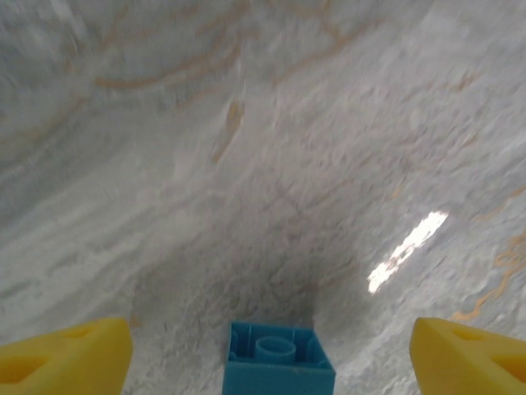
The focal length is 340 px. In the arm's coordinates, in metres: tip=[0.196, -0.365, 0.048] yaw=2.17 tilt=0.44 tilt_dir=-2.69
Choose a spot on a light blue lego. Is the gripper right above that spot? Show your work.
Light blue lego: at (278, 369)
Spot straight below the gripper: (263, 302)
Gap right in the picture ≈ 0.003 m
Gap up in the picture ≈ -0.010 m
Picture right, in the arm's axes = (cos(yaw), sin(yaw)) = (cos(2.17), sin(2.17)) = (-0.564, 0.826)
Picture up, in the arm's axes = (-sin(yaw), cos(yaw)) = (-0.826, -0.564)
Move = gap right × picture right + gap up × picture up = 0.003 × (-0.564, 0.826) + (-0.010) × (-0.826, -0.564) = (0.007, 0.008) m
Target = tip + move = (0.196, -0.365) + (0.007, 0.008) = (0.203, -0.357) m
Length of the move = √(0.007² + 0.008²) = 0.011 m
Lined up (within 0.02 m)? 0.011 < 0.02, so yes
